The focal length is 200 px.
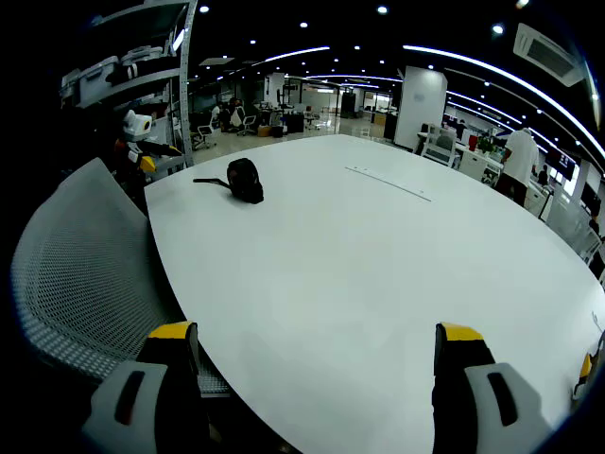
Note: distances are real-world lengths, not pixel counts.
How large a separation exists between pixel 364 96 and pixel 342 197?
673.0cm

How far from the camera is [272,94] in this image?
5.312 metres

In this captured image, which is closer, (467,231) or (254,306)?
(254,306)

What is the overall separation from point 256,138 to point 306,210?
15.141 feet

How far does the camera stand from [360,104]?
544.8cm

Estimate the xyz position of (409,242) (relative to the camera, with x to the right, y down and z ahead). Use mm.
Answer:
(190, 19, 347)

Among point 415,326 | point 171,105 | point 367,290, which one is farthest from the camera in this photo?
point 171,105

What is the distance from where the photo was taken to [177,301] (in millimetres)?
233

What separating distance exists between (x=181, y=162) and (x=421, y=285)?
4.299 feet

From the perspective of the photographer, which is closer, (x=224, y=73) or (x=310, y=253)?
(x=310, y=253)

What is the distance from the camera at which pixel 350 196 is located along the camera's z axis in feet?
1.582

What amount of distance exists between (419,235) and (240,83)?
7.649m

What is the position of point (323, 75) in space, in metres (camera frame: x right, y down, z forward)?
(0.498, -5.440, 5.361)

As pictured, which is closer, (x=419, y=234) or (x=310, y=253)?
(x=310, y=253)

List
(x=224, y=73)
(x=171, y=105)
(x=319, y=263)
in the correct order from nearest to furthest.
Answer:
(x=319, y=263), (x=171, y=105), (x=224, y=73)

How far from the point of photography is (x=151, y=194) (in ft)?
1.560

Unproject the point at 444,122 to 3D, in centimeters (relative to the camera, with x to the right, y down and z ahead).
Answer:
(387.4, -315.3, 412.9)

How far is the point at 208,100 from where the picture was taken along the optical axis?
486.3 cm

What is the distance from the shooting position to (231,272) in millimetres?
271

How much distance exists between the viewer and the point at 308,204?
43.6cm

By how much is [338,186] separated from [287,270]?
0.320 metres

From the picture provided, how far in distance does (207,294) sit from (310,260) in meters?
0.159

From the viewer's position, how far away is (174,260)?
278mm
